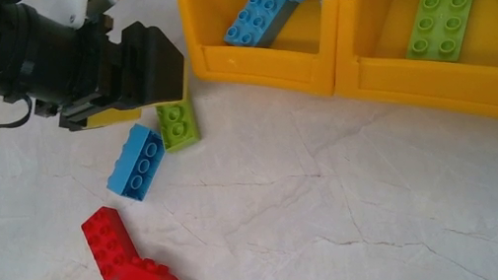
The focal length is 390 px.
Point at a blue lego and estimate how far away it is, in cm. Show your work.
Pixel: (136, 161)
Opposite edges: (123, 195), (152, 130)
Span in pixels = √((152 - 123)² + (195 - 130)²) = 71 px
Real span ≈ 6.3 cm
Distance from the camera = focal length × real span / span in pixels = 390 × 6.3 / 71 = 34.6 cm
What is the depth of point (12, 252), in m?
0.433
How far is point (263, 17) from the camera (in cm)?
31.4
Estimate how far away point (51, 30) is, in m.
0.251
